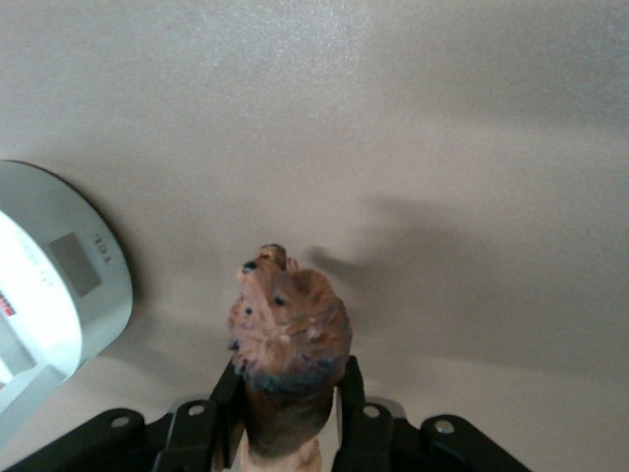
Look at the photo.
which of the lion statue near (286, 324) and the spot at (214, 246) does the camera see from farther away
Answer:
the spot at (214, 246)
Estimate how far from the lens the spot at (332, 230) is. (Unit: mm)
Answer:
around 175 mm
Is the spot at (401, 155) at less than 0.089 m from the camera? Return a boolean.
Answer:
false
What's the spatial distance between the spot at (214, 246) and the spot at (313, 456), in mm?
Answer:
around 100 mm
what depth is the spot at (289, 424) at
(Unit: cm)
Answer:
around 11.8 cm
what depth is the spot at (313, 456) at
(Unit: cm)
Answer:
around 14.2 cm
